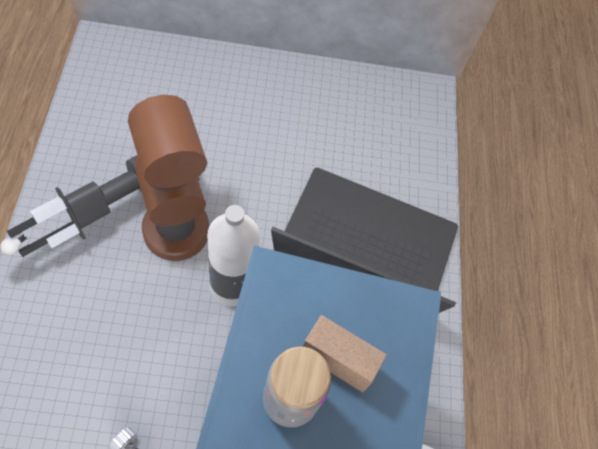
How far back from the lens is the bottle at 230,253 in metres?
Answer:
Approx. 1.06 metres.
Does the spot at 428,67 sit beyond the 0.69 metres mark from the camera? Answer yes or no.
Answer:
Yes.
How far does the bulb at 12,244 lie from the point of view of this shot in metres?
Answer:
Approx. 1.14 metres.
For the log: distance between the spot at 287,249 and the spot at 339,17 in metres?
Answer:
Approx. 0.59 metres.
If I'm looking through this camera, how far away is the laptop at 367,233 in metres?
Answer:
Approx. 1.36 metres.
